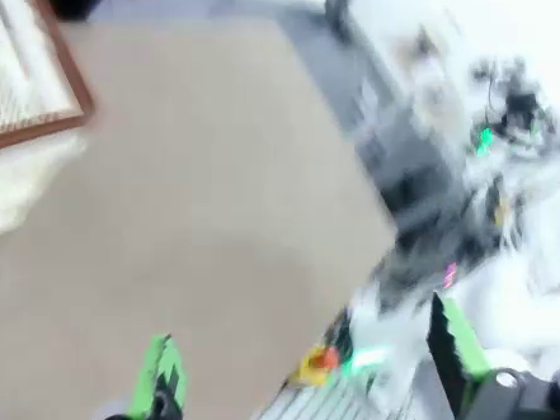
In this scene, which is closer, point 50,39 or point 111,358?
point 50,39

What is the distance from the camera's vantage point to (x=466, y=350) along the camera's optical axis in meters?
0.113

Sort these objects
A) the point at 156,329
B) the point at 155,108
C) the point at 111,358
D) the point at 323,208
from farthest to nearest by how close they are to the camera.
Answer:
the point at 323,208
the point at 155,108
the point at 156,329
the point at 111,358

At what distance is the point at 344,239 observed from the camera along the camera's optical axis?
913 mm

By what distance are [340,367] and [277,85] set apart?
61.8cm

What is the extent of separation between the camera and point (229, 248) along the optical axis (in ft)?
2.179

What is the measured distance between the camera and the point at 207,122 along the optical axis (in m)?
0.733

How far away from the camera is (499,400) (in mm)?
92

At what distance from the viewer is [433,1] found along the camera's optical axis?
3584 mm

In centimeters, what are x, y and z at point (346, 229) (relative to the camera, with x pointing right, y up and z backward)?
(13.5, -3.9, -93.3)

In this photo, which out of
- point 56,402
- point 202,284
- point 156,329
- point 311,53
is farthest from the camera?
point 311,53

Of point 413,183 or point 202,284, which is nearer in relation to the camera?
point 202,284

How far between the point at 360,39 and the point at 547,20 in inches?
68.59

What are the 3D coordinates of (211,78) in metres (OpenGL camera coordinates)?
(-0.121, 0.234, -0.787)

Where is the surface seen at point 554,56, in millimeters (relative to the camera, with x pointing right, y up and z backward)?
(2314, 1297, -3256)

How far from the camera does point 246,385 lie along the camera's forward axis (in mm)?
582

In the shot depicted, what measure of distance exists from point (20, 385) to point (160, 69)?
0.513 m

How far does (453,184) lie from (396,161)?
44.3cm

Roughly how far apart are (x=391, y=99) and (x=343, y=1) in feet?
3.549

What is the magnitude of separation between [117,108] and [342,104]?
9.787 feet

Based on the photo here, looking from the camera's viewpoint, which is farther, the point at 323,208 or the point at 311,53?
the point at 311,53

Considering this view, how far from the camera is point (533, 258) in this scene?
233.5 cm

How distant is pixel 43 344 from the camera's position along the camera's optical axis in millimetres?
406
